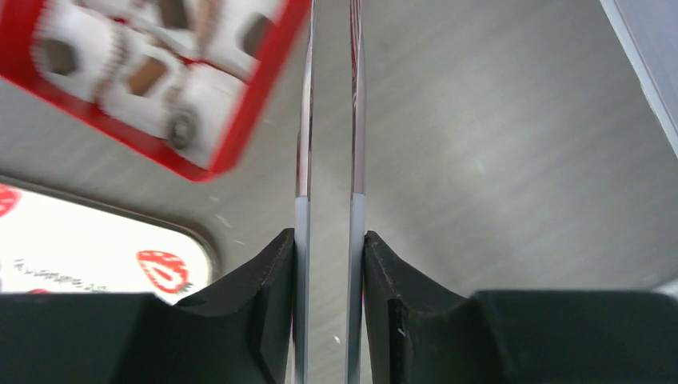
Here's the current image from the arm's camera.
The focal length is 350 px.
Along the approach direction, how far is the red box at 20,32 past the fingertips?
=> 7.9 inches.
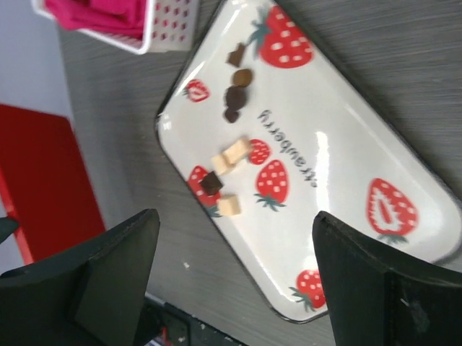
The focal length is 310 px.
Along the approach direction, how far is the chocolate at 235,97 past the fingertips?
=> 8.8 inches.
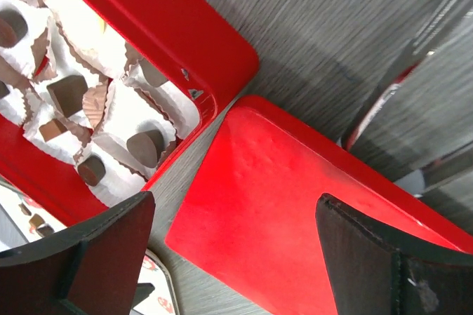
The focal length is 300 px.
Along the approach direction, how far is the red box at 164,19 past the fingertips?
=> 2.5 inches.
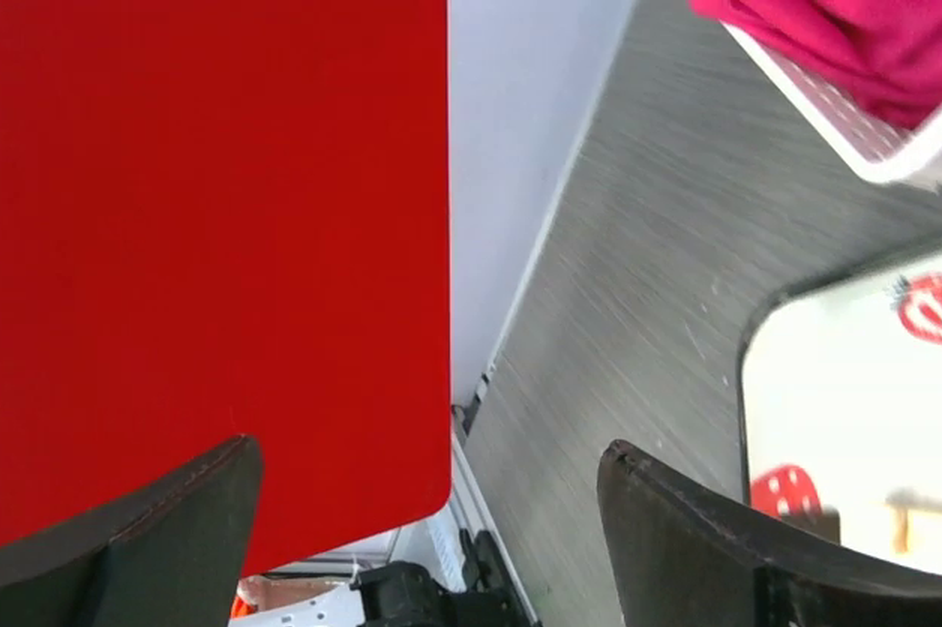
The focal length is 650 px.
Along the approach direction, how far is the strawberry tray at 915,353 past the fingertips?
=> 4.8 inches.
